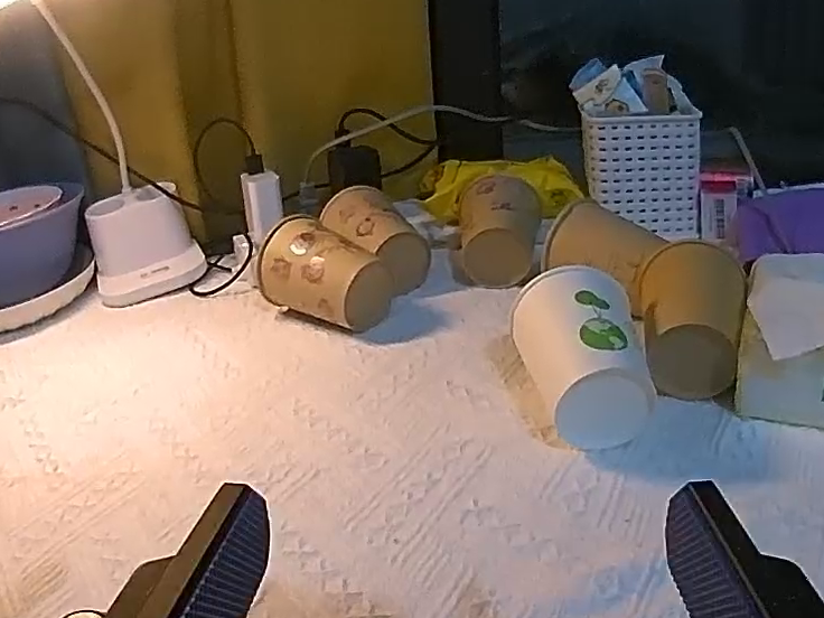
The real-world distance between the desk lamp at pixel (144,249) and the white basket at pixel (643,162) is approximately 44.7 centimetres.
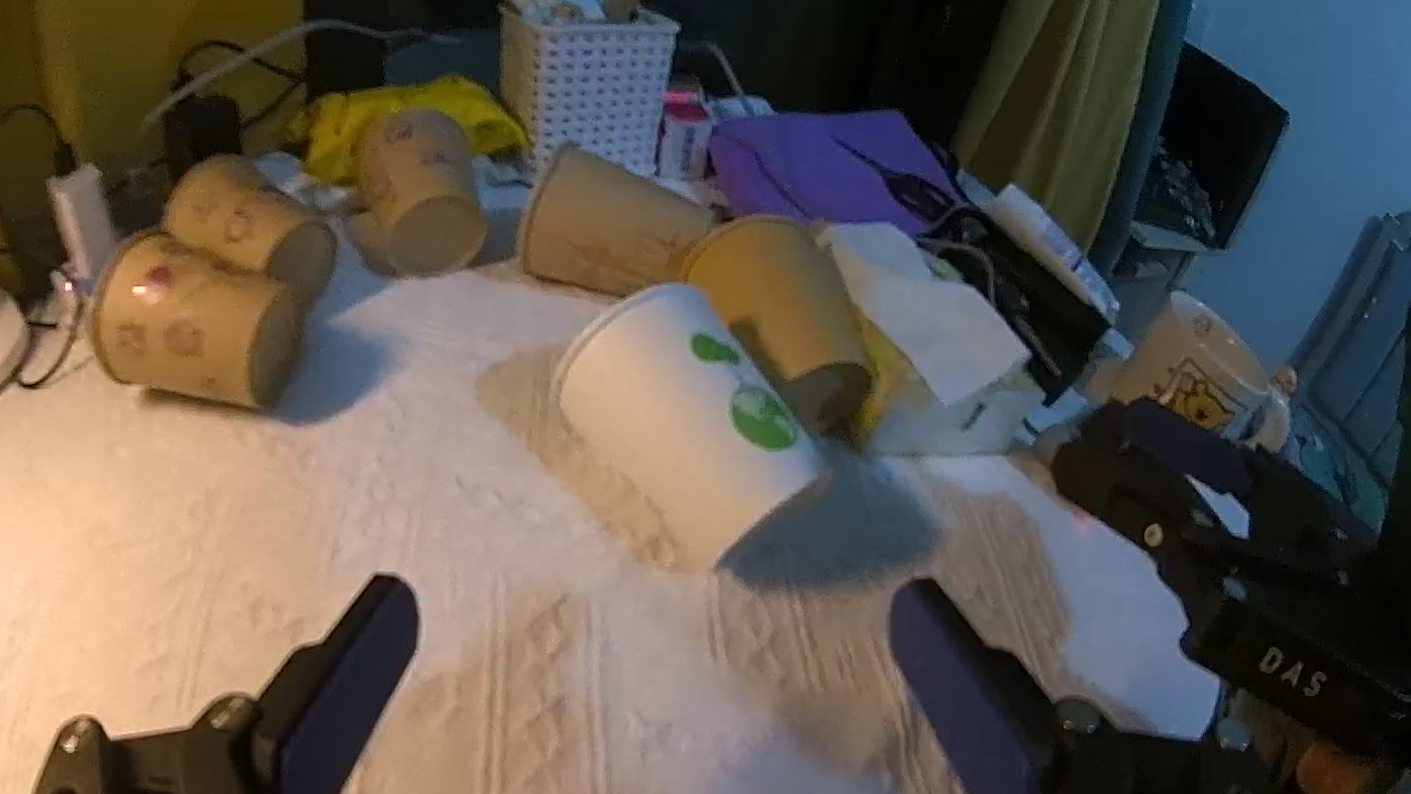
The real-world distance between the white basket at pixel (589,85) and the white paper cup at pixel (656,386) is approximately 26.0 centimetres.
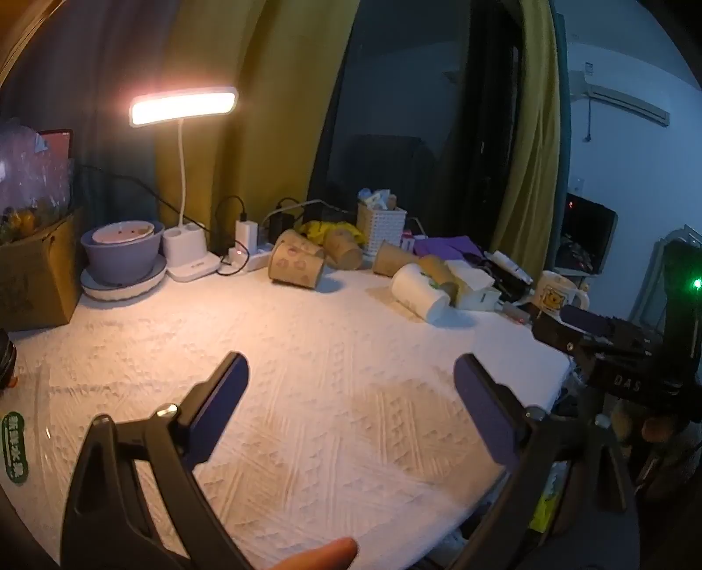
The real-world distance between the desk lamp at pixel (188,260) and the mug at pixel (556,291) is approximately 74.6 centimetres.
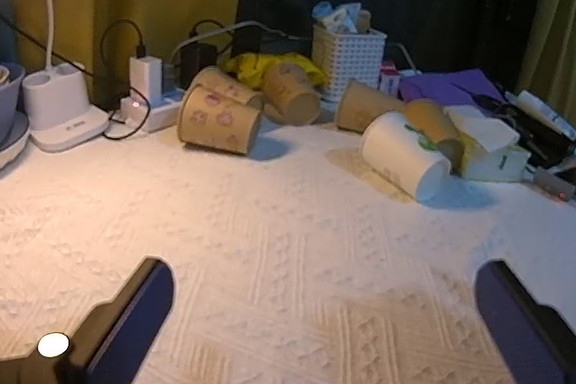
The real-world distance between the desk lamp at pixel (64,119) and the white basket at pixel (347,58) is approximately 43.4 centimetres.
